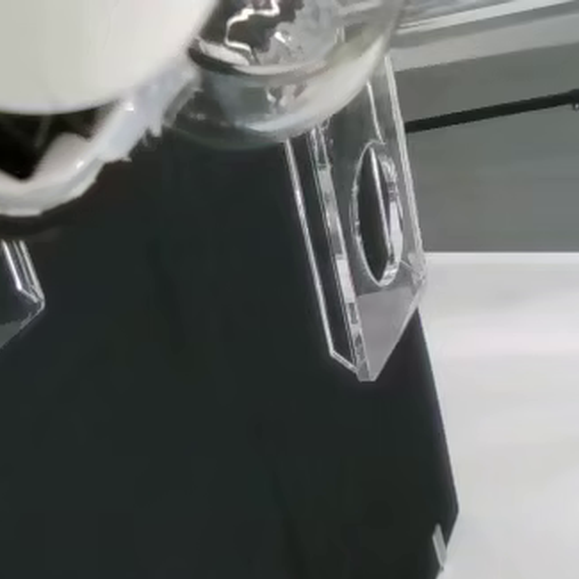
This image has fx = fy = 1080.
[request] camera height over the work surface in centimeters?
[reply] 30.3cm
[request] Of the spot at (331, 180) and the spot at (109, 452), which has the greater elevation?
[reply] the spot at (331, 180)
